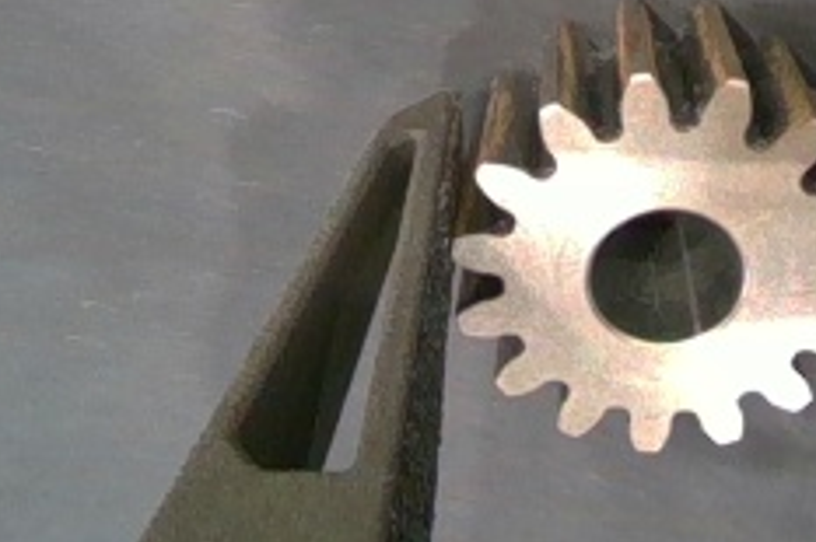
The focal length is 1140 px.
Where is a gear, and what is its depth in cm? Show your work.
Pixel: (751, 201)
Edge pixels: (654, 14), (674, 416)
Apparent size = sqrt((674 - 654)^2 + (416 - 14)^2) = 402 px
True size: about 4.3 cm
Distance = focal length * true size / apparent size = 1140 * 4.3 / 402 = 12.2 cm
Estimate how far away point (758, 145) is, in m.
0.111
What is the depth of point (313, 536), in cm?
7.2
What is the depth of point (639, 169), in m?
0.111
